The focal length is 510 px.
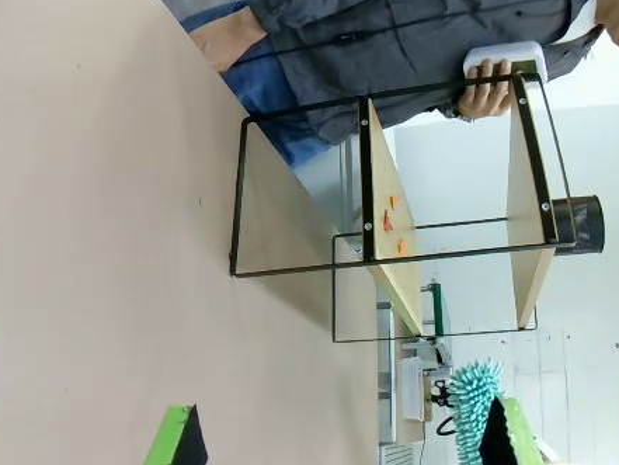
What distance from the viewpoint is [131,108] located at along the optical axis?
0.404 m

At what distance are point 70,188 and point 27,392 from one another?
5.60 inches

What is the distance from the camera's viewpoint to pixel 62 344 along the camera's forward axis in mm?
299

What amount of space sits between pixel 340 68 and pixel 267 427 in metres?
0.505

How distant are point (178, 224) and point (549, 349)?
356.0 cm

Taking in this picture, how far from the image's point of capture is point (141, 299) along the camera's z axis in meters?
0.390

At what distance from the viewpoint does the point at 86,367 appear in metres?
0.317

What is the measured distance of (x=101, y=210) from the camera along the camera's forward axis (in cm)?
35.6

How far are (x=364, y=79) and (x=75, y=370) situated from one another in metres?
0.581

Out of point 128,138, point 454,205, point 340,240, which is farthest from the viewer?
point 454,205

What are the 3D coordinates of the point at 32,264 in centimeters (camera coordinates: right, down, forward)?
(-17.3, 1.8, 28.6)

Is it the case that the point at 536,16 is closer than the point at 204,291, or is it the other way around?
the point at 204,291

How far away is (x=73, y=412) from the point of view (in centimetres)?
29.7

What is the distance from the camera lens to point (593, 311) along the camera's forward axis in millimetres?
3325

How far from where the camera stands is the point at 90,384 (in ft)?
1.044

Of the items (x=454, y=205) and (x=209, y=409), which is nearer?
(x=209, y=409)

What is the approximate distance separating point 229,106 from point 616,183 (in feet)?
9.575

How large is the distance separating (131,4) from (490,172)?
277.9cm

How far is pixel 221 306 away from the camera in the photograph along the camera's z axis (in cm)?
51.7

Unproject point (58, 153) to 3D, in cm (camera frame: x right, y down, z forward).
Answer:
(-17.1, -5.6, 31.7)

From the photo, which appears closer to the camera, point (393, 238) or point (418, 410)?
point (393, 238)

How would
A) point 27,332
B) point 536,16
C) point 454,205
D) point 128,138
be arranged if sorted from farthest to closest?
point 454,205, point 536,16, point 128,138, point 27,332

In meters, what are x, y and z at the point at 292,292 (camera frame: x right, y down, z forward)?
(-0.024, 0.087, 0.729)
